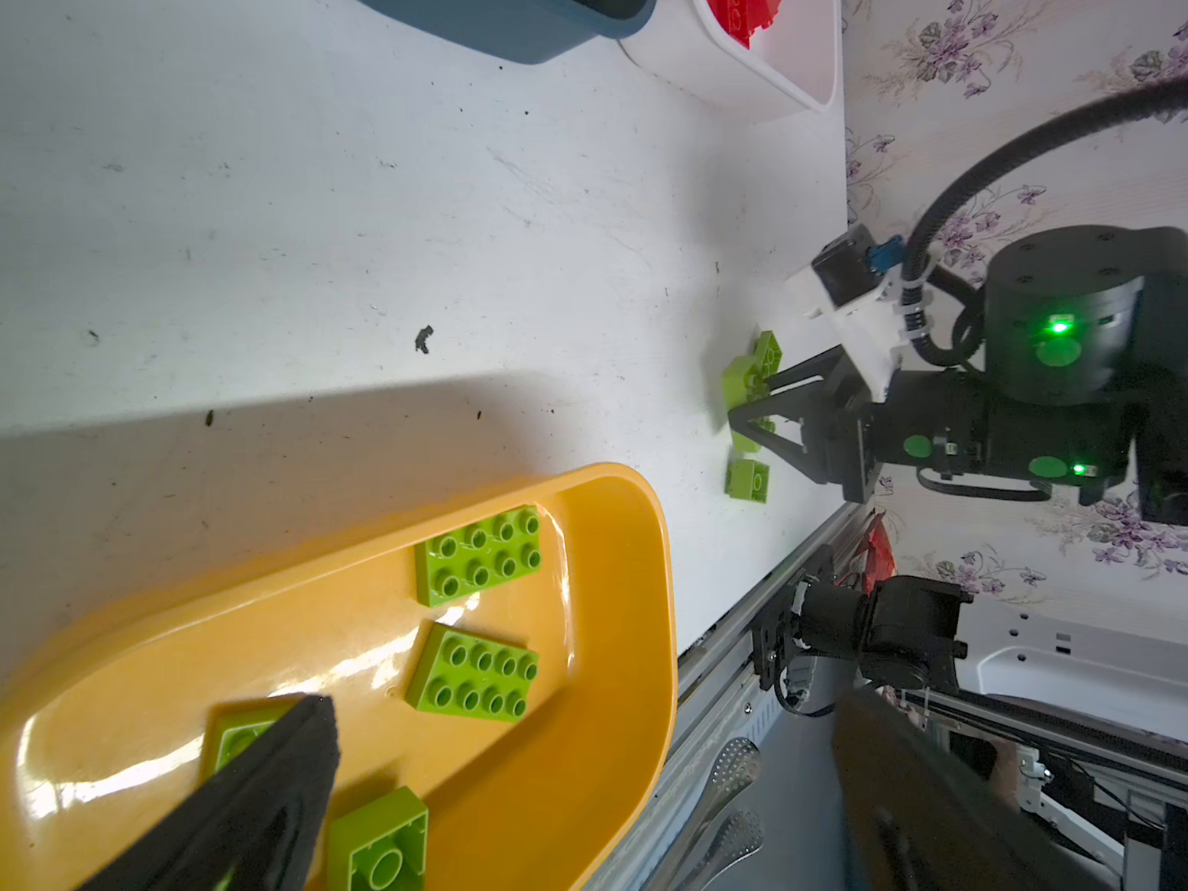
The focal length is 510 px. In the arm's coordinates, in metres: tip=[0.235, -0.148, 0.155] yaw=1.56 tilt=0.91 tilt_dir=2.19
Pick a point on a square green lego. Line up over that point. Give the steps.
Square green lego: pixel (475, 675)
Where the gripper would land: (316, 572)
Offset right in the image ~ 0.068 m
Offset up in the image ~ -0.057 m
Image right, in the arm's axes = (cos(yaw), sin(yaw)) = (cos(1.56), sin(1.56)) = (0.011, 1.000)
Image up, in the arm's axes = (-sin(yaw), cos(yaw)) = (-1.000, 0.011)
Move = offset right * image right + offset up * image up = 0.068 * (0.011, 1.000) + (-0.057) * (-1.000, 0.011) = (0.058, 0.067) m
New position = tip + move = (0.235, -0.148) + (0.058, 0.067) = (0.293, -0.081) m
Distance to move = sqrt(0.058**2 + 0.067**2) = 0.089 m
Lined up to begin with (within 0.02 m)? 0.089 >= 0.02, so no
